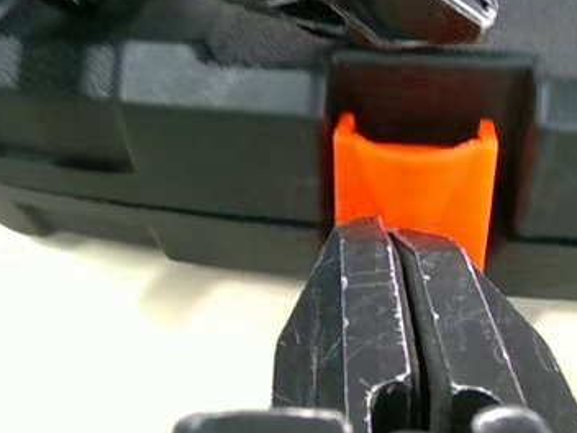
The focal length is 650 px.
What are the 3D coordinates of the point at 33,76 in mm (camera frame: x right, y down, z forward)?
(-48, -27, 127)

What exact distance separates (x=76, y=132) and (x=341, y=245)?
6.6 centimetres

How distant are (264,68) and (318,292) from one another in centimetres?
5.1

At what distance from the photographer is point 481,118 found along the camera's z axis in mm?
111

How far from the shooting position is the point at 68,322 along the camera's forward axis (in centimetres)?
15.7

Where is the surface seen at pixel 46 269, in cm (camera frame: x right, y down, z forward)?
(-6.0, 1.3, 16.8)

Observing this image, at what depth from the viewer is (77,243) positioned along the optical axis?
0.566 feet

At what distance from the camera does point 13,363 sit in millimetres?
151

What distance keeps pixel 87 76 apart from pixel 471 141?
0.07m

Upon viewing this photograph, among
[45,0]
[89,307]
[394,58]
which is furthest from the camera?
[89,307]

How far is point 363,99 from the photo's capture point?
0.373 ft

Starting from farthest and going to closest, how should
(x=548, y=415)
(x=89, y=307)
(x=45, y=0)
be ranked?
(x=89, y=307) → (x=45, y=0) → (x=548, y=415)

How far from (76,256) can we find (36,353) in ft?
0.09

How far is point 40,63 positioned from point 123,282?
58 mm

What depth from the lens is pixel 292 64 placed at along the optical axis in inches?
4.47

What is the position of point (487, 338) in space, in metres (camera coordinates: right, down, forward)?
(0.021, 0.013, 0.066)

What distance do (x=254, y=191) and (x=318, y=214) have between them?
0.52 inches

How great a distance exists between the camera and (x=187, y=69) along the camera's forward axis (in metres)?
0.12

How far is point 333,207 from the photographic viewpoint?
113 millimetres

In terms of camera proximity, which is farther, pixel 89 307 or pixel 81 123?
pixel 89 307

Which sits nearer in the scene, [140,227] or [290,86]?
[290,86]

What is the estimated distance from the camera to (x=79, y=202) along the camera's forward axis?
0.15 m

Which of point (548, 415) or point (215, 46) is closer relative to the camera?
point (548, 415)
